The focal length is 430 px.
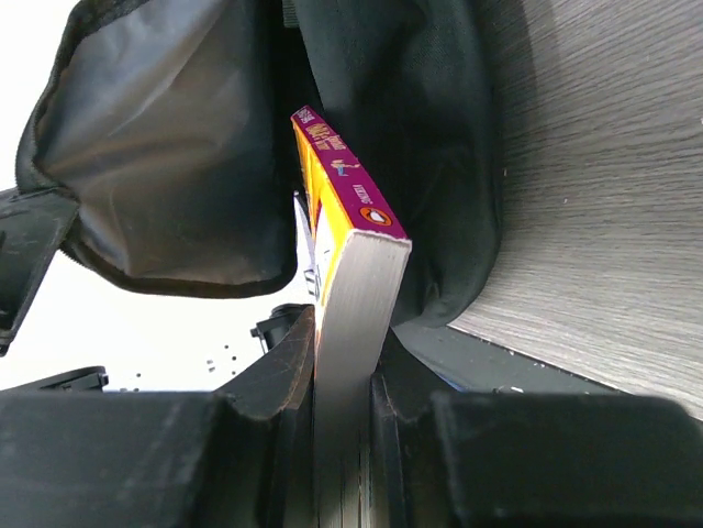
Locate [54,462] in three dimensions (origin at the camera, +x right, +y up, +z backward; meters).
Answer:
(-0.021, -0.014, -0.030)

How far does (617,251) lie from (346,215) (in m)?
0.184

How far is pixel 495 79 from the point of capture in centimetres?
25.9

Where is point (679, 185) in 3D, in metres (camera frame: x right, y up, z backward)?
(0.137, 0.033, -0.178)

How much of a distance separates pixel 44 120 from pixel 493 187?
226 mm

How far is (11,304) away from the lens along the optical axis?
216 mm

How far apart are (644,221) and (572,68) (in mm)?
82

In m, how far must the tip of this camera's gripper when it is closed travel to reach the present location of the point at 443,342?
0.284

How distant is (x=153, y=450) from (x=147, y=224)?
229 mm

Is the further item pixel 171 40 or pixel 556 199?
pixel 556 199

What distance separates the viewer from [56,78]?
0.629 feet

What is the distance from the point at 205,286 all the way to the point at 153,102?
0.112 meters

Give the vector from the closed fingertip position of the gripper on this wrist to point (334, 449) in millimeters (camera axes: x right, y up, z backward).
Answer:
(-1, -22, 58)

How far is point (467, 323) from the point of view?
0.364 m

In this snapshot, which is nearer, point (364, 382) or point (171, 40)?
point (364, 382)

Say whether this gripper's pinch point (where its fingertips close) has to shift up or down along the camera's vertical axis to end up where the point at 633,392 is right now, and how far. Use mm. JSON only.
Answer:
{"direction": "down", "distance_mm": 50}

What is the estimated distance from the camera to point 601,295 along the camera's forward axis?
23.0 cm

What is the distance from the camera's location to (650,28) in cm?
17.2

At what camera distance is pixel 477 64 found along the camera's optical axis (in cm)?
21.6

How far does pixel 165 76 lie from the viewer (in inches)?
7.95

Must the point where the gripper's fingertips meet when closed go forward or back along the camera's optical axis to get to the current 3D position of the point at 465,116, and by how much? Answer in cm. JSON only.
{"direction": "forward", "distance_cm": 7.9}

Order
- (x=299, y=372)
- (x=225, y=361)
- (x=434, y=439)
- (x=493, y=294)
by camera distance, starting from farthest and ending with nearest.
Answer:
(x=225, y=361) > (x=493, y=294) > (x=299, y=372) > (x=434, y=439)

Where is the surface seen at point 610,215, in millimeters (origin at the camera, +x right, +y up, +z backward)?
(128, 24, -212)

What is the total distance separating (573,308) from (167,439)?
0.858 feet

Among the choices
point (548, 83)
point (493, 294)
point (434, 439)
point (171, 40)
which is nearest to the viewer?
point (434, 439)

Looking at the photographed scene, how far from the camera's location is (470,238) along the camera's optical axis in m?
0.264

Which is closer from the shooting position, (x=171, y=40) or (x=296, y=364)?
(x=296, y=364)
